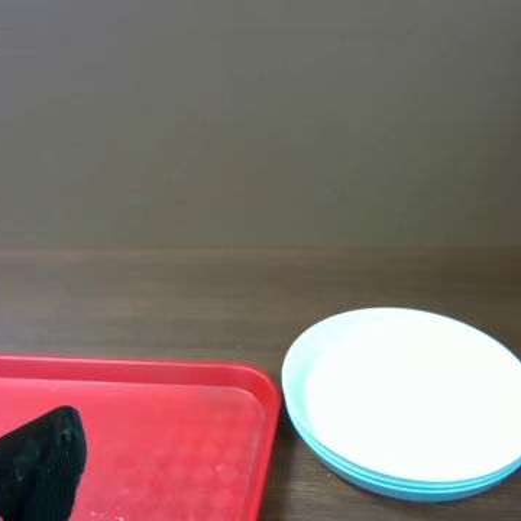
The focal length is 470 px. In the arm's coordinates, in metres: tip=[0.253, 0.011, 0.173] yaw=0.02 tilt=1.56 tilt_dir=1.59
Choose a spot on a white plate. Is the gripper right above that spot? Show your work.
White plate: at (411, 392)
Spot straight below the gripper: below the picture
Error right in the picture ≈ 0.071 m
Error up in the picture ≈ 0.215 m
Picture right, in the arm's axes = (cos(yaw), sin(yaw)) = (cos(0.02), sin(0.02)) = (1.000, 0.020)
Picture up, in the arm's axes = (-sin(yaw), cos(yaw)) = (-0.020, 1.000)
Move = error right · picture right + error up · picture up = 0.071 · (1.000, 0.020) + 0.215 · (-0.020, 1.000) = (0.067, 0.216) m
Goal = tip + move = (0.253, 0.011) + (0.067, 0.216) = (0.320, 0.227) m
Distance to move = √(0.067² + 0.216²) = 0.226 m
Lined up (within 0.02 m)? 0.226 ≥ 0.02, so no
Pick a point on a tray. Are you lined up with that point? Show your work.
Tray: at (180, 417)
Spot straight below the gripper: below the picture
Error right in the picture ≈ -0.105 m
Error up in the picture ≈ 0.196 m
Picture right, in the arm's axes = (cos(yaw), sin(yaw)) = (cos(0.02), sin(0.02)) = (1.000, 0.020)
Picture up, in the arm's axes = (-sin(yaw), cos(yaw)) = (-0.020, 1.000)
Move = error right · picture right + error up · picture up = -0.105 · (1.000, 0.020) + 0.196 · (-0.020, 1.000) = (-0.109, 0.194) m
Goal = tip + move = (0.253, 0.011) + (-0.109, 0.194) = (0.144, 0.205) m
Distance to move = √((-0.109)² + 0.194²) = 0.223 m
Lined up (within 0.02 m)? 0.223 ≥ 0.02, so no
